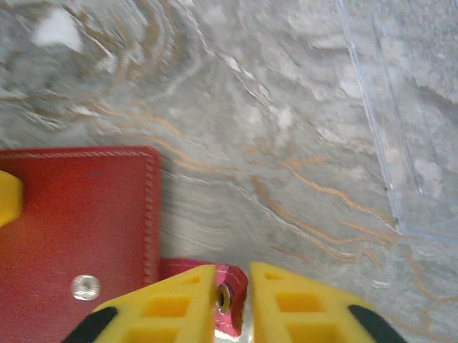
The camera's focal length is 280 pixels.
The z-distance from the camera to the small red strap at pixel [227, 295] is nine centimetres.
